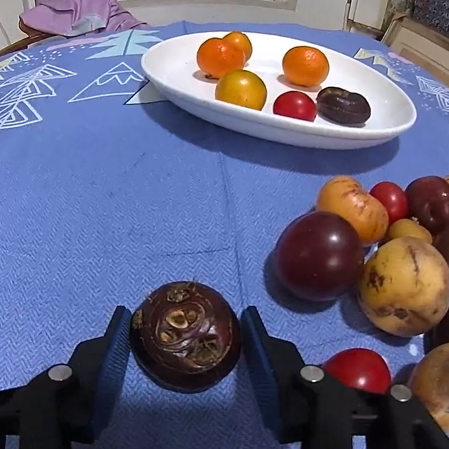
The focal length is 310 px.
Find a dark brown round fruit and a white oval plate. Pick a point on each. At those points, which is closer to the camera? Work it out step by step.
Dark brown round fruit: pixel (185, 340), depth ~ 10.1 cm
White oval plate: pixel (179, 64), depth ~ 27.7 cm
Compare the depths: 10.1 < 27.7
Closer: dark brown round fruit
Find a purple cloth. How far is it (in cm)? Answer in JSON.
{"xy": [79, 13], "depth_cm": 75.6}
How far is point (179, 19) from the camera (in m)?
1.059
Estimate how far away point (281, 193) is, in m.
0.177
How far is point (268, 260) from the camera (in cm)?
14.7
